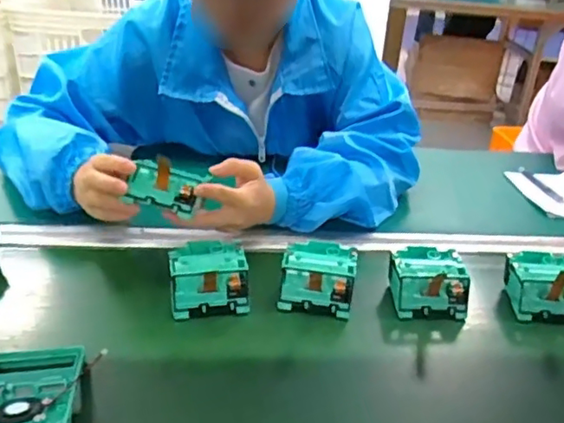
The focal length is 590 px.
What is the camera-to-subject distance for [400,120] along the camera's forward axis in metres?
0.80

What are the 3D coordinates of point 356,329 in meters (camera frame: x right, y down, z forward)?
(0.073, 0.116, 0.577)

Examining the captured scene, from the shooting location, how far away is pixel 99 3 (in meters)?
1.96

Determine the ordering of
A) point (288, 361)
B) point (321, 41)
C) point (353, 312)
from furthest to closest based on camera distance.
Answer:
point (321, 41)
point (353, 312)
point (288, 361)

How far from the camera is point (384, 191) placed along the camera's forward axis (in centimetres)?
73.9

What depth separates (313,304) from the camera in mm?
586

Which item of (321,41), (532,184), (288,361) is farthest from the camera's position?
(532,184)

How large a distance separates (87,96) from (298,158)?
29.7 centimetres

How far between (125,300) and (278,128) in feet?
1.14

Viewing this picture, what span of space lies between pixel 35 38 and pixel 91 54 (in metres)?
0.76

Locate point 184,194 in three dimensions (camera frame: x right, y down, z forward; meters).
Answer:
(-0.096, -0.017, 0.591)

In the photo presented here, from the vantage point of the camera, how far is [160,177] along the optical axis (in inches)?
23.33

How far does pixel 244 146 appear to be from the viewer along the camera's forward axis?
2.836ft

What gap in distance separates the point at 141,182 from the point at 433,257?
313 mm

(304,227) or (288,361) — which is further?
(304,227)

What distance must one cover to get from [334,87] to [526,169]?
1.148 feet

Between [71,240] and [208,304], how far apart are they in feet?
0.71

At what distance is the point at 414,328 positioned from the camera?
1.893 feet

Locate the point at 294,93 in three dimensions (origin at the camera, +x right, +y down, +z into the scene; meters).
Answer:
(0.017, -0.157, 0.786)

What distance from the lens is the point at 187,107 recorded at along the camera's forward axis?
0.84 m

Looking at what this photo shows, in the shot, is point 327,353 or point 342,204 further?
point 342,204

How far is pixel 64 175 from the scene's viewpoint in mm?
688

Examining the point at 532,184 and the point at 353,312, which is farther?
the point at 532,184
